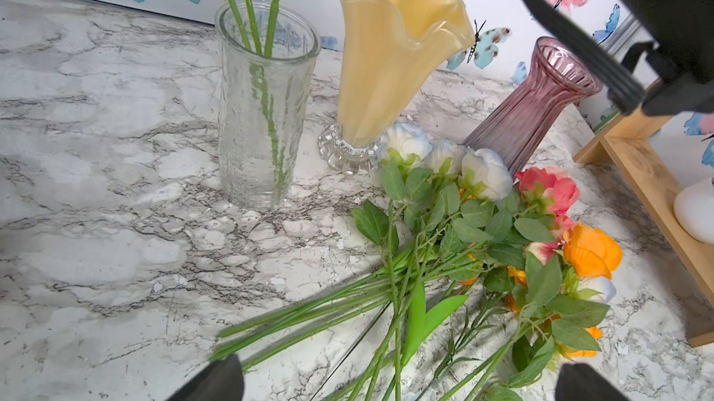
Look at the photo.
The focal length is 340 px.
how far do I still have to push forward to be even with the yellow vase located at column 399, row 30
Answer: That'd be 0.257 metres.
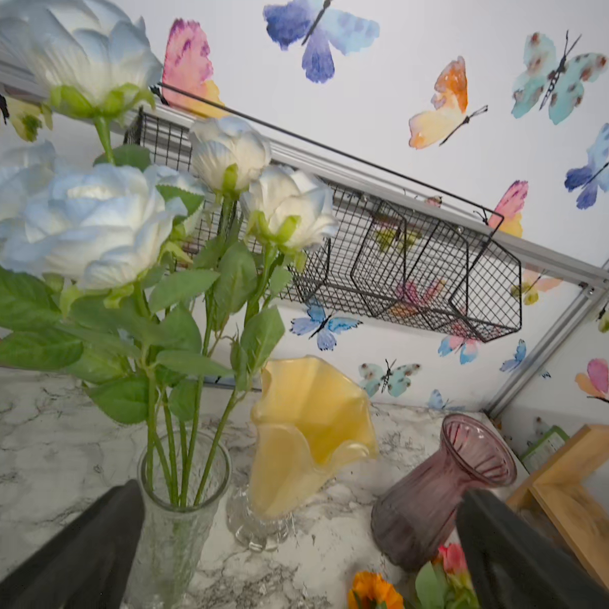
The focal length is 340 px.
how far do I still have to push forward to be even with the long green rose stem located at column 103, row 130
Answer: That'd be 0.169 metres.
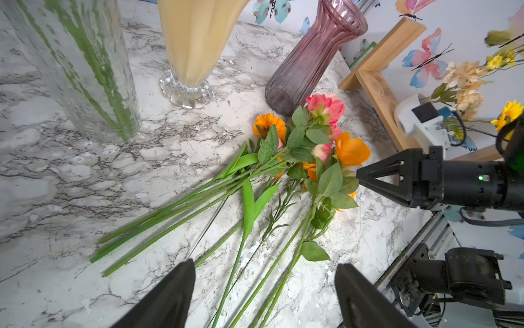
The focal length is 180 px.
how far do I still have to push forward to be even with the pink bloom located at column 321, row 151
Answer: That'd be 0.272 metres.
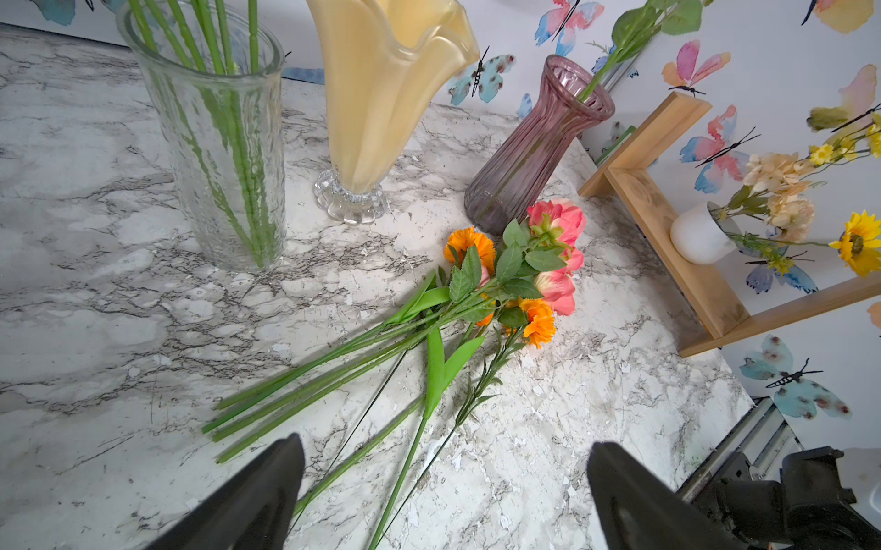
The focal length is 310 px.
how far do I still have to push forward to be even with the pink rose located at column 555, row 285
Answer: That'd be 0.281 metres.
